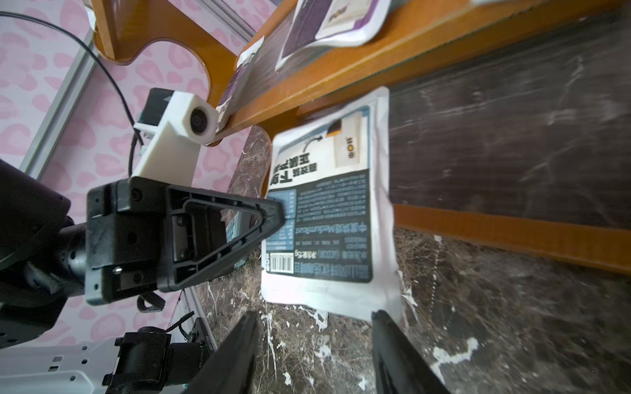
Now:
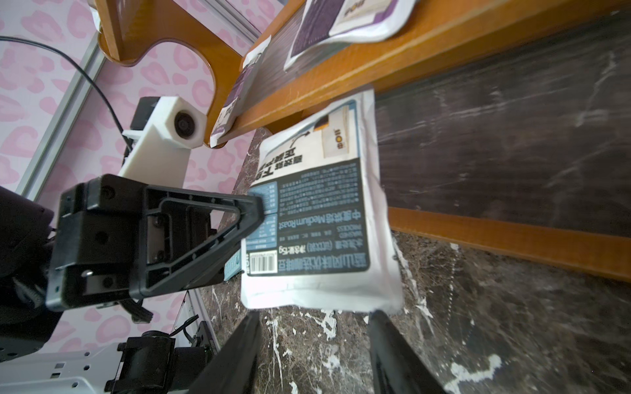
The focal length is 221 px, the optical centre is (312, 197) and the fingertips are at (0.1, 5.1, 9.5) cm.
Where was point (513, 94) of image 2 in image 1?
[493, 94]
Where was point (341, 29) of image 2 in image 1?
[326, 33]
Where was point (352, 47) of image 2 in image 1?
[336, 50]
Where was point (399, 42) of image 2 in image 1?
[375, 47]
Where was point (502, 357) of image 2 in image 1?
[479, 339]
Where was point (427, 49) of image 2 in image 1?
[399, 54]
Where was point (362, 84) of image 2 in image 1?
[345, 85]
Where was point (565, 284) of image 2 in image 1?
[535, 271]
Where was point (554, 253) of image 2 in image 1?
[526, 242]
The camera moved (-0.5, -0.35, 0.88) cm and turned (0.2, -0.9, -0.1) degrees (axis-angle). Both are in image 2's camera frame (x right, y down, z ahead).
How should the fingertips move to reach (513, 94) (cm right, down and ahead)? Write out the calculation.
Match in image 1: (493, 94)
Lens distortion: small
With the camera's turn undone = (493, 94) rotated by (-0.2, 0.9, 0.1) degrees = (499, 94)
Disparity in x = 499 − 513 = -14 px
Pixels from centre = 499 − 312 = 187 px
Depth = (focal length × move right − pixels from centre × move ahead) ÷ disparity = (221 × (-0.5) − 187 × 0.88) ÷ (-14) = (-110.5 − 164.56) ÷ (-14) = -275.06 ÷ (-14) = 19.6 cm
Right of the camera ≈ 17.9 cm
Down from the camera ≈ -8.6 cm
Offset = (right, down, depth) − fingertips = (17.9, -8.6, 19.6) − (0.1, 5.1, 9.5) = (17.8, -13.7, 10.1) cm
Between the fingers? no
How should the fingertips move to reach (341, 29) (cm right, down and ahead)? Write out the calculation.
Match in image 1: (326, 33)
Lens distortion: small
With the camera's turn undone = (326, 33) rotated by (-0.2, 0.9, 0.1) degrees = (330, 34)
Disparity in x = 330 − 341 = -11 px
Pixels from centre = 330 − 312 = 18 px
Depth = (focal length × move right − pixels from centre × move ahead) ÷ disparity = (221 × (-0.5) − 18 × 0.88) ÷ (-11) = (-110.5 − 15.84) ÷ (-11) = -126.34 ÷ (-11) = 11.5 cm
Right of the camera ≈ 1.5 cm
Down from the camera ≈ -8.2 cm
Offset = (right, down, depth) − fingertips = (1.5, -8.2, 11.5) − (0.1, 5.1, 9.5) = (1.4, -13.3, 2.0) cm
Between the fingers? no
